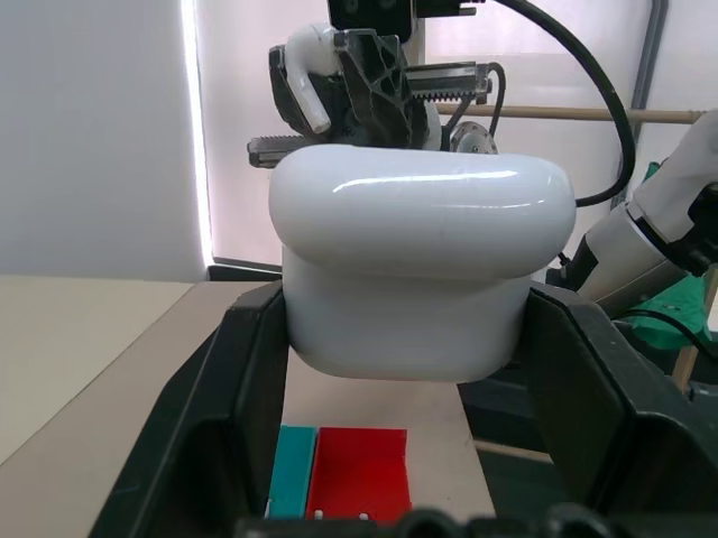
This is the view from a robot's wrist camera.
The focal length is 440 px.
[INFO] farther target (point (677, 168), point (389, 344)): point (677, 168)
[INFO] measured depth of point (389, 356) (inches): 3.6
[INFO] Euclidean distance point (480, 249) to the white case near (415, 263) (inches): 0.4
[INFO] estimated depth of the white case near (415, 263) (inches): 3.0
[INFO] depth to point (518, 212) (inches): 2.8
